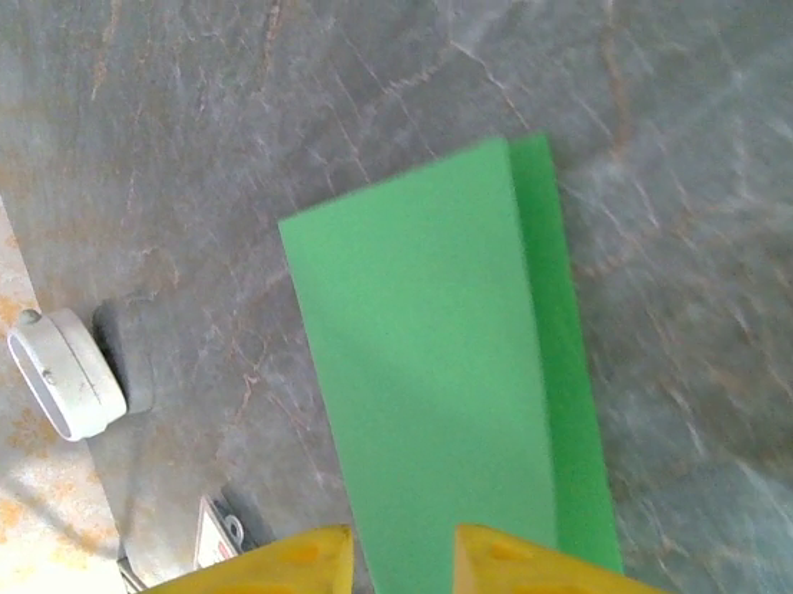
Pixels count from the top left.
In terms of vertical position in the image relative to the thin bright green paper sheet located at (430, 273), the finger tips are further down.
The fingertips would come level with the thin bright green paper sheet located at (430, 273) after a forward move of 59 millimeters.
